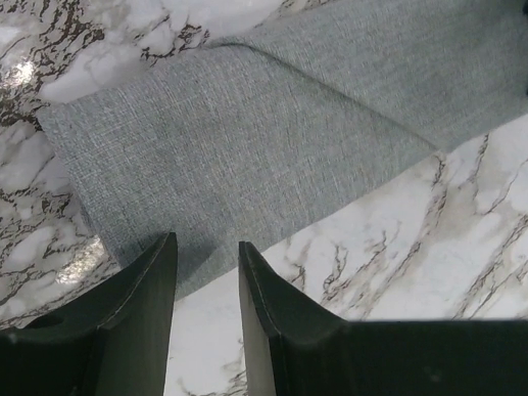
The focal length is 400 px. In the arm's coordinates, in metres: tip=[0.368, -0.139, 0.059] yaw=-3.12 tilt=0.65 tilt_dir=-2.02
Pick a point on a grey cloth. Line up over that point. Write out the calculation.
Grey cloth: pixel (246, 138)
Going straight down, the gripper lands at: (193, 234)
Gap right in the image ~ 0.024 m
Gap up in the image ~ 0.037 m
Image right, in the arm's axes = (cos(yaw), sin(yaw)) = (cos(-3.12), sin(-3.12)) = (-1.000, -0.022)
Image up, in the arm's axes = (-sin(yaw), cos(yaw)) = (0.022, -1.000)
Move = gap right * image right + gap up * image up = 0.024 * (-1.000, -0.022) + 0.037 * (0.022, -1.000) = (-0.023, -0.038) m
Goal = tip + move = (0.368, -0.139) + (-0.023, -0.038) = (0.345, -0.177) m
Length of the move = sqrt((-0.023)**2 + (-0.038)**2) = 0.044 m
Lined up to begin with (within 0.02 m)? 0.044 >= 0.02, so no
